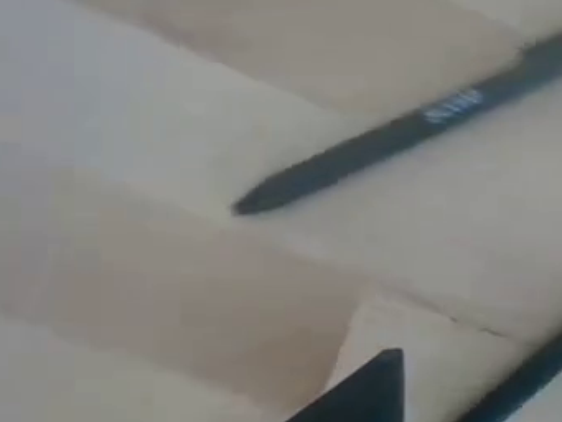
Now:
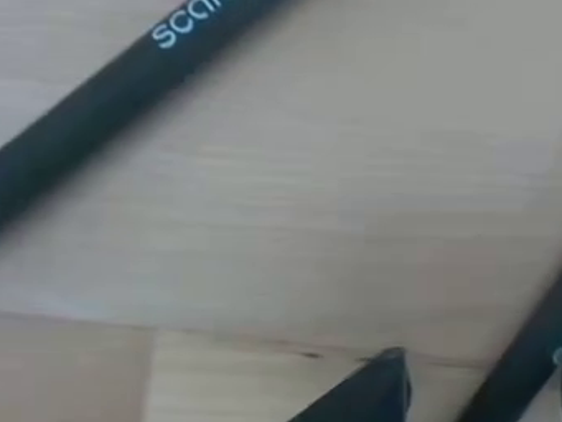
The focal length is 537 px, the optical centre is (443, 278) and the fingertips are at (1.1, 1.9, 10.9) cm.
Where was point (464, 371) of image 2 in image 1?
[519, 347]
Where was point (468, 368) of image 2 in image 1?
[522, 346]
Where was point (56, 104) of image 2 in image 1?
[353, 137]
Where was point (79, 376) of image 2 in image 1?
[317, 297]
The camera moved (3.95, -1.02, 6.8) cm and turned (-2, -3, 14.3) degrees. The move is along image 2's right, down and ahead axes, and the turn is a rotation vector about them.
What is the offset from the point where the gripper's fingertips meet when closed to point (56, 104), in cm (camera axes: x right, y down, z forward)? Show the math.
In image 1: (353, 137)
Lens distortion: small
With the camera's turn undone = (353, 137) rotated by (2, 3, -14.3) degrees = (346, 142)
Parallax in x = 346 - 56 = 290 px
Pixels from centre = 346 - 443 = -97 px
Depth = (focal length * move right - pixels from centre * move ahead) / parallax = (537 * 3.95 - (-97) * 6.8) / 290 = (2121.15 - (-659.6)) / 290 = 2780.75 / 290 = 9.6 cm
Right of the camera = (x - centre x) * depth / focal length = (56 - 443) * 9.6 / 537 = -6.9 cm
Down from the camera = (y - centre y) * depth / focal length = (104 - 278) * 9.6 / 537 = -3.1 cm
Offset = (right, down, depth) - fingertips = (-6.9, -3.1, 9.6) - (1.1, 1.9, 10.9) = (-8.0, -5.0, -1.3) cm
Between the fingers? no
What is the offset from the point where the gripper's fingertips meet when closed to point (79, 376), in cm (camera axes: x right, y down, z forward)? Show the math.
In image 1: (317, 297)
Lens distortion: small
With the camera's turn undone = (317, 297) rotated by (2, 3, -14.3) degrees = (352, 305)
Parallax in x = 352 - 79 = 273 px
Pixels from centre = 352 - 443 = -91 px
Depth = (focal length * move right - pixels from centre * move ahead) / parallax = (537 * 3.95 - (-91) * 6.8) / 273 = (2121.15 - (-618.8)) / 273 = 2739.95 / 273 = 10.0 cm
Right of the camera = (x - centre x) * depth / focal length = (79 - 443) * 10.0 / 537 = -6.8 cm
Down from the camera = (y - centre y) * depth / focal length = (376 - 278) * 10.0 / 537 = 1.8 cm
Offset = (right, down, depth) - fingertips = (-6.8, 1.8, 10.0) - (1.1, 1.9, 10.9) = (-7.9, -0.1, -0.9) cm
Between the fingers? no
